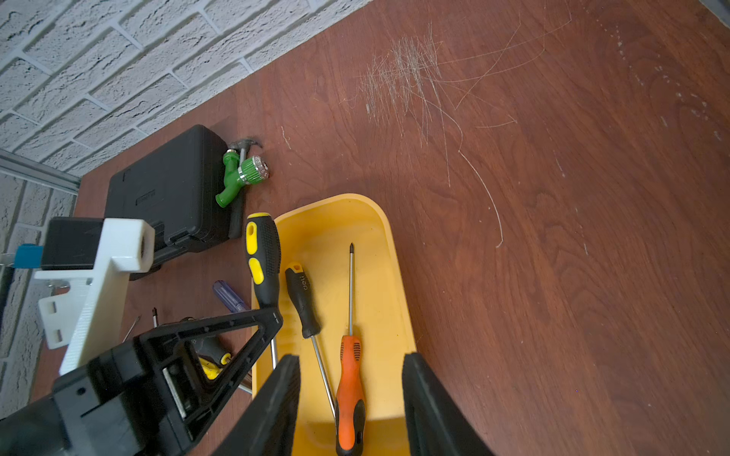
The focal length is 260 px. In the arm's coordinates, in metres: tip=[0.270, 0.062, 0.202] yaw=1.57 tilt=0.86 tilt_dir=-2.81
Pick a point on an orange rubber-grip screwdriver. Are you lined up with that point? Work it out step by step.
Orange rubber-grip screwdriver: at (351, 398)
Spot straight below the gripper: (410, 343)
Error right in the picture ≈ -0.070 m
Error up in the picture ≈ -0.053 m
Picture right, in the arm's axes = (cos(yaw), sin(yaw)) = (cos(1.57), sin(1.57)) = (0.001, 1.000)
Picture up, in the arm's axes = (-sin(yaw), cos(yaw)) = (-1.000, 0.001)
Move = error right × picture right + error up × picture up = -0.070 × (0.001, 1.000) + (-0.053) × (-1.000, 0.001) = (0.053, -0.070) m
New position = tip + move = (0.270, 0.062) + (0.053, -0.070) = (0.323, -0.008) m
Distance to move = √(0.053² + (-0.070)²) = 0.088 m
Lined up (within 0.02 m)? 0.088 ≥ 0.02, so no
